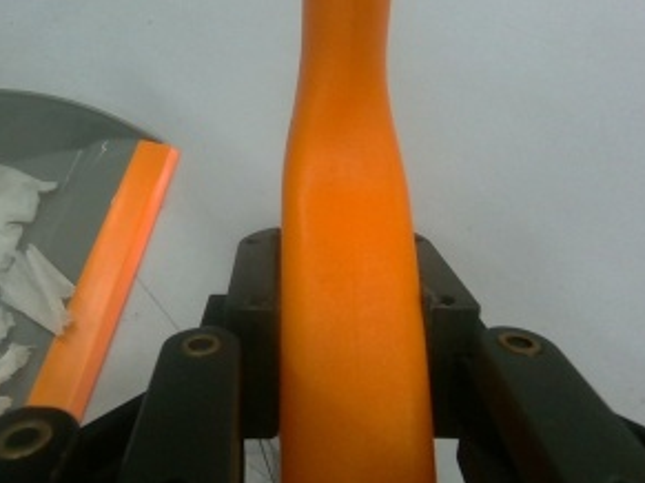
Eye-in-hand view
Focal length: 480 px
The camera is separated from the orange brush handle seen at [351, 251] by 82 millimeters.
Between the point at [111, 189] and the point at [160, 326], the object deeper in the scene is the point at [111, 189].
The 3D distance between the point at [23, 240] and the orange brush handle seen at [351, 251] comes to 157 millimeters.
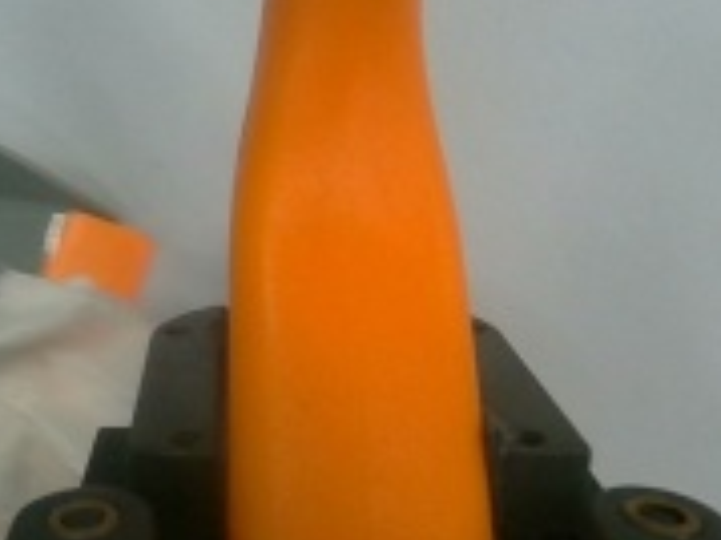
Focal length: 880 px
The camera is separated from the point at [70, 469] by 140 millimeters.
Between the point at [404, 155] and the point at [533, 163], the object deeper in the scene is the point at [533, 163].
The 3D distance between the point at [283, 437] and the point at [441, 340] comes to 18 millimeters.
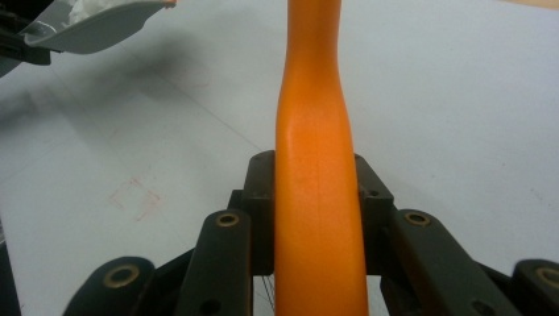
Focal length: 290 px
The camera is separated from the orange handle seen at [317, 163] by 82 millimeters.
Between the point at [443, 113] and the point at [88, 67], the object deeper in the scene is the point at [88, 67].
The 3D distance between the point at [103, 133] and the dustpan seen at [92, 25] comes to 108 millimeters.
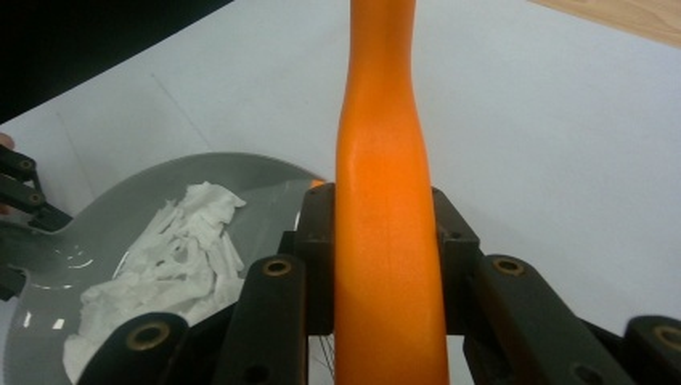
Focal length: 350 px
The camera is separated from the pan seen at [121, 199] by 230 millimeters.
Between the point at [206, 190] and the handle seen at [386, 161], the object deeper in the scene is the point at [206, 190].
The 3D distance between the point at [198, 74] and the handle seen at [386, 161] comes to 307 millimeters.
